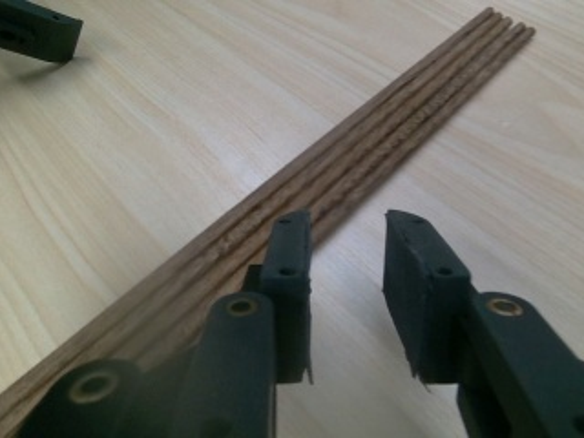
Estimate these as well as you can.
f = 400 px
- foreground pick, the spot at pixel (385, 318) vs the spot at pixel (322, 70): The spot at pixel (385, 318)
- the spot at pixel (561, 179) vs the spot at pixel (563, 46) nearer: The spot at pixel (561, 179)
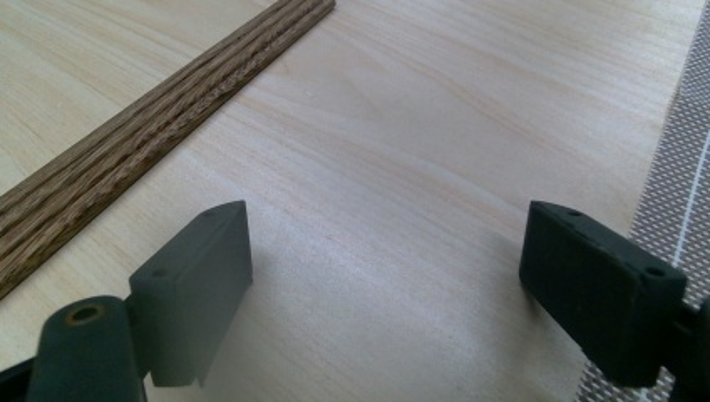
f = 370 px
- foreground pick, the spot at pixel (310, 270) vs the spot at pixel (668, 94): The spot at pixel (310, 270)
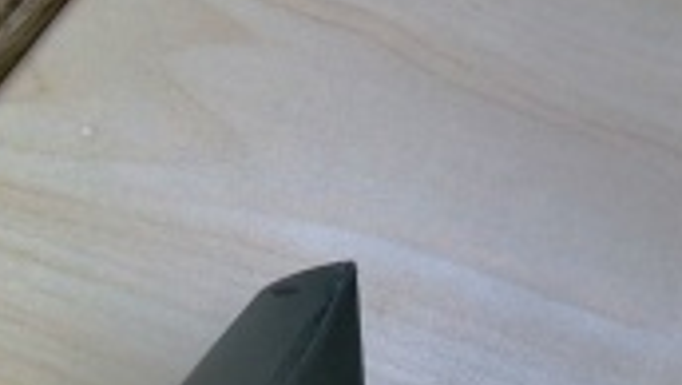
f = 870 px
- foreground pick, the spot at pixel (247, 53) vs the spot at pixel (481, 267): The spot at pixel (481, 267)
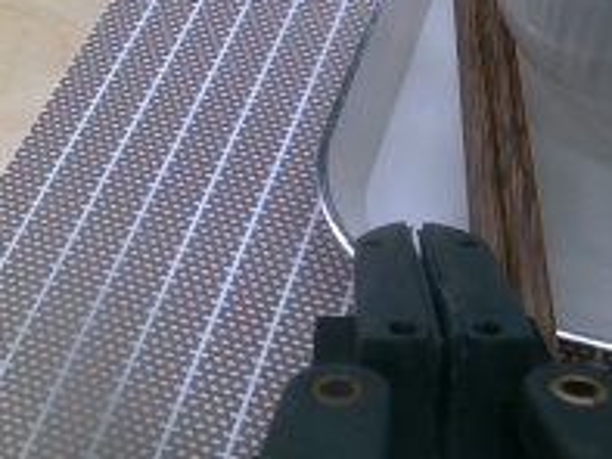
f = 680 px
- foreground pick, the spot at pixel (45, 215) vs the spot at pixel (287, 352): The spot at pixel (287, 352)
